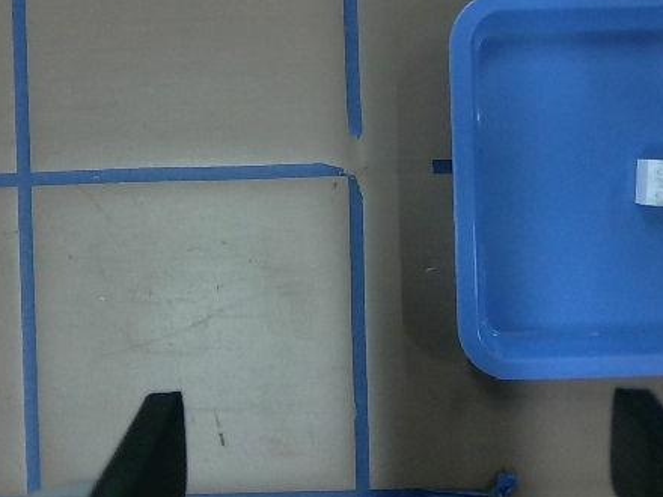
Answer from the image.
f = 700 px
The gripper-frame vertical offset from the gripper line to the blue tray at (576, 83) comes out to 6 cm up.
To reach the blue tray, the hand has to go right.
Along the gripper's pointing direction, the blue tray lies ahead of the fingertips by 35 cm.
